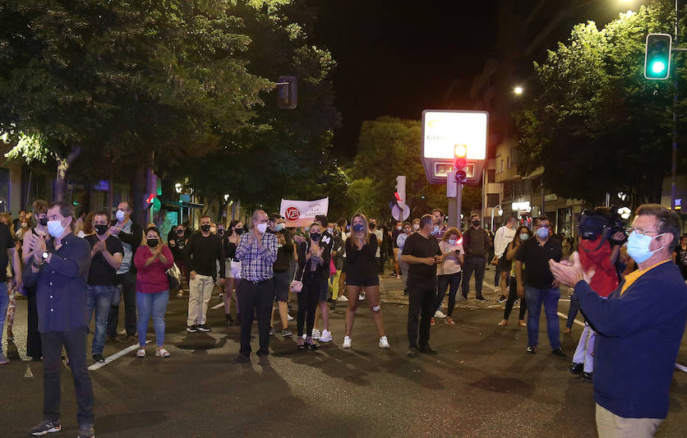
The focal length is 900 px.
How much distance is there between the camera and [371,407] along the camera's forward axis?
28.1 ft

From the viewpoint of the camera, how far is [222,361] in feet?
37.6

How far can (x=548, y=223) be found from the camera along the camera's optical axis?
1301 cm

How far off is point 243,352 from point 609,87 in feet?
101

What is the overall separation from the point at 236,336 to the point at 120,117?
377 inches

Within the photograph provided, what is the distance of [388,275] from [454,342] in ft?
70.9

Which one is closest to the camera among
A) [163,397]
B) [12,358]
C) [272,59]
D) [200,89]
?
[163,397]

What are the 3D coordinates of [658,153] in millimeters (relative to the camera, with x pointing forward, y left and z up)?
(39604, -13560, 2822)

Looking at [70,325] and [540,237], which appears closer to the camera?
[70,325]

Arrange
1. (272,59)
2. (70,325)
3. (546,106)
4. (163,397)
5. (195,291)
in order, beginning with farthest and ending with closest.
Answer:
1. (546,106)
2. (272,59)
3. (195,291)
4. (163,397)
5. (70,325)

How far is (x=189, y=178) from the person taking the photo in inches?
1523

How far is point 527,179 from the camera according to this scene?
3176 inches

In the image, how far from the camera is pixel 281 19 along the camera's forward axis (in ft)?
120

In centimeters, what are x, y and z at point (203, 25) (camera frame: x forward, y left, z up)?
(2201, 342, 470)

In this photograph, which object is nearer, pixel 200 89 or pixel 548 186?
pixel 200 89

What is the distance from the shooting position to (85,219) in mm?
12736

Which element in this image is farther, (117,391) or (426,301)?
(426,301)

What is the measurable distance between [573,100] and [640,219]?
1463 inches

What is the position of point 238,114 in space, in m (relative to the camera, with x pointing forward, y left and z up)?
(25.93, 3.01, 2.99)

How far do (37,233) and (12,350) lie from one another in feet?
11.8

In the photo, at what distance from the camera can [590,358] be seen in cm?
1049

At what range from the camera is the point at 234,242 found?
638 inches

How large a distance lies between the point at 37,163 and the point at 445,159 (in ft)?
52.6
